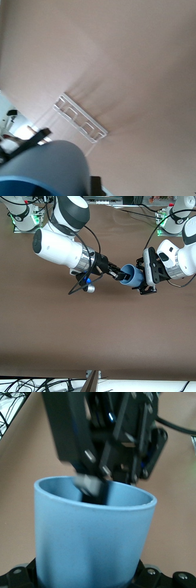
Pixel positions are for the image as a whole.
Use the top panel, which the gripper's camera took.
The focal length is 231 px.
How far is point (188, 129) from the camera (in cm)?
63.3
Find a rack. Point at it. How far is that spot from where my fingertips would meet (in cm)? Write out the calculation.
Where the fingertips would meet: pixel (70, 189), depth ≈ 16.4 cm
Rack: pixel (80, 119), depth ≈ 94.6 cm
Ahead = object depth − fingertip depth = 94.6 − 16.4 = 78.2 cm
Right of the fingertips ≈ -1.1 cm
Down from the fingertips ≈ -0.6 cm
Distance = √(ahead² + right² + down²) = √(78.2² + (-1.1)² + (-0.6)²) = 78.2 cm
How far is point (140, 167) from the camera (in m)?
0.932
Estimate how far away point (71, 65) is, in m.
0.743
